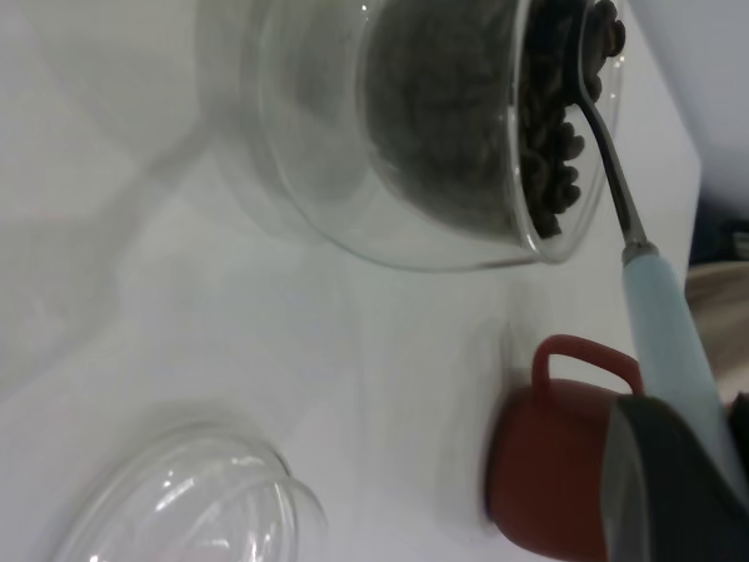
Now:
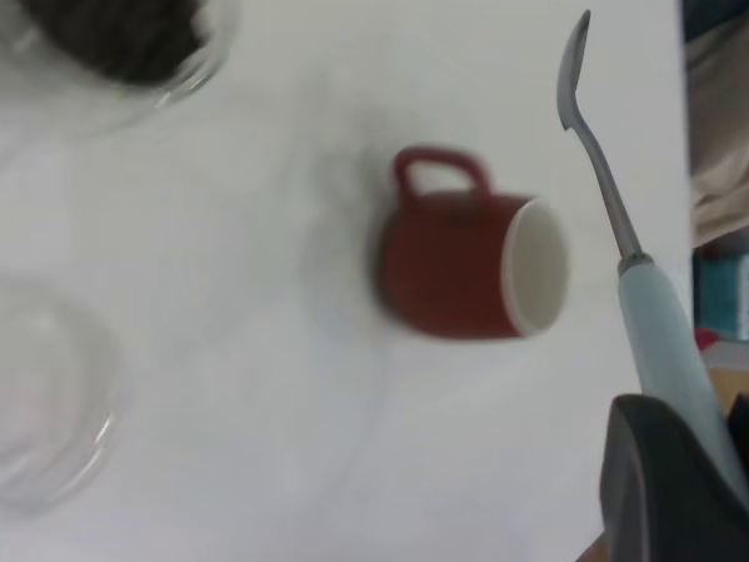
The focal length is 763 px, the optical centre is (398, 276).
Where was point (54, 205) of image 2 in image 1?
[294, 330]
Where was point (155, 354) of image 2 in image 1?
[319, 532]
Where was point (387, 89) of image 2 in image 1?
[533, 263]
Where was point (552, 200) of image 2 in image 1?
hidden
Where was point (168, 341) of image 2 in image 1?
[333, 515]
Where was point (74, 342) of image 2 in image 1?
[264, 506]
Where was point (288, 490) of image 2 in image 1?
out of view
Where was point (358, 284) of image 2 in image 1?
[473, 469]
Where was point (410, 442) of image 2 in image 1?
out of view
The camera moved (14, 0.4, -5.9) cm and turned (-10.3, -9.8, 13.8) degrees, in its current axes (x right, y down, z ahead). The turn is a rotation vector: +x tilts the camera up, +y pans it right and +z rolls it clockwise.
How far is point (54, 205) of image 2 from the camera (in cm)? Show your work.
Match in image 1: (294, 330)
Lens distortion: small
With the camera's turn undone = (294, 330) rotated by (10.3, 9.8, -13.8) degrees = (423, 201)
Disparity in x = 423 - 54 = 369 px
Pixels from centre = 423 - 398 = 25 px
Depth = (focal length · move right - pixels from centre · move ahead) / disparity = (763 · 14 - 25 · (-5.9)) / 369 = (10682 - (-147.5)) / 369 = 10829.5 / 369 = 29.3 cm
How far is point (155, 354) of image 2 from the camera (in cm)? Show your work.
Match in image 1: (319, 532)
Lens distortion: small
With the camera's turn undone = (319, 532) rotated by (10.3, 9.8, -13.8) degrees = (494, 384)
Disparity in x = 494 - 155 = 339 px
Pixels from centre = 494 - 398 = 96 px
Depth = (focal length · move right - pixels from centre · move ahead) / disparity = (763 · 14 - 96 · (-5.9)) / 339 = (10682 - (-566.4)) / 339 = 11248.4 / 339 = 33.2 cm
